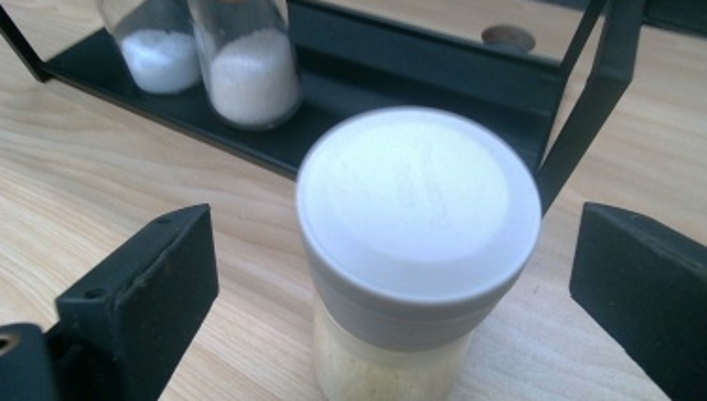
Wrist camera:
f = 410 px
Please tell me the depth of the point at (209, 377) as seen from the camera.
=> roughly 18.6cm
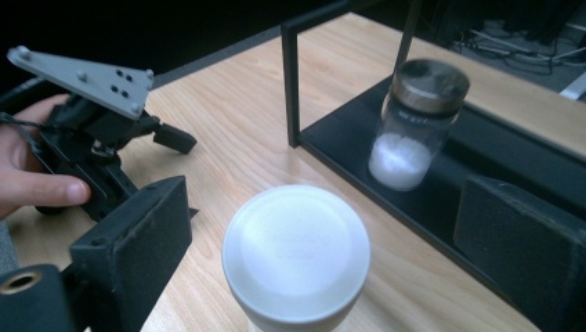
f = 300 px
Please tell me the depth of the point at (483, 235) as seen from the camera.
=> roughly 8.5cm
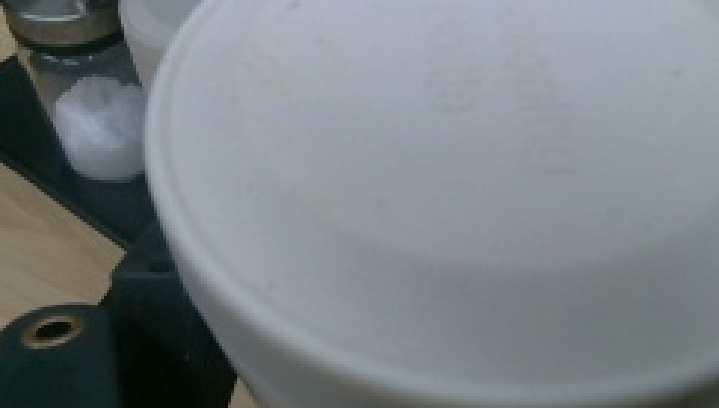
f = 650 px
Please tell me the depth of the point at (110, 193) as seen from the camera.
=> roughly 31.5cm
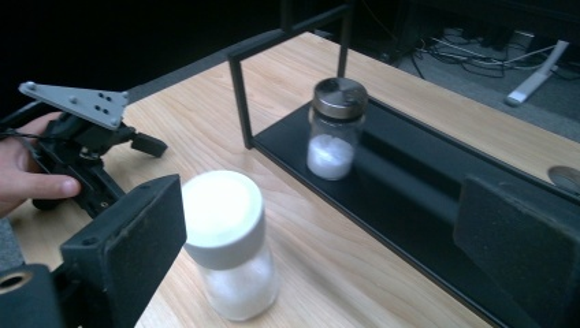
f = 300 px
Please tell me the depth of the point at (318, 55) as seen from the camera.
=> roughly 55.4cm
